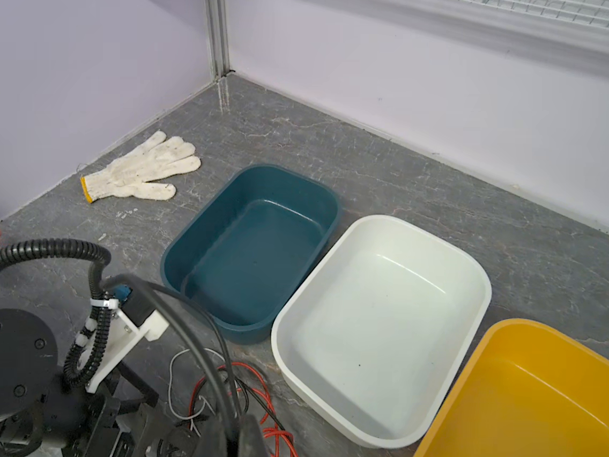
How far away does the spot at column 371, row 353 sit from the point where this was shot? Close to 44.5 centimeters.
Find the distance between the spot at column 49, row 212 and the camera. The spot at column 49, row 212 sits about 53.9 centimeters away.
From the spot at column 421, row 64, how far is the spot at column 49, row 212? It's about 66.2 centimeters.
